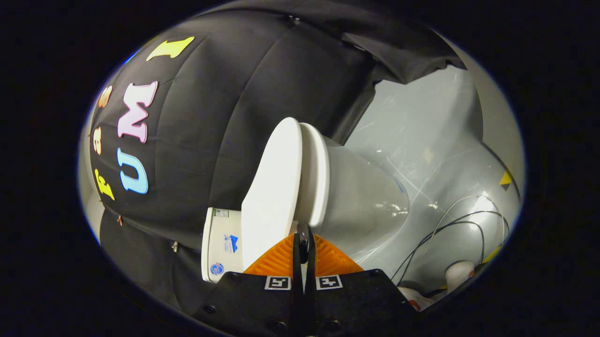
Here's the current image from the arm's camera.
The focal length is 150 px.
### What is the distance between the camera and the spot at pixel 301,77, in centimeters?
53.4 cm

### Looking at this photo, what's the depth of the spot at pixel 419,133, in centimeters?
41.4 cm

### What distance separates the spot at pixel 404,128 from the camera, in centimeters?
47.6 cm

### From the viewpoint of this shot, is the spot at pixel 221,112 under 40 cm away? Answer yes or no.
No

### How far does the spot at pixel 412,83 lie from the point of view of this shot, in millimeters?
430 mm

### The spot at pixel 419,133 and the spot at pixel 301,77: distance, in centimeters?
53.5 cm

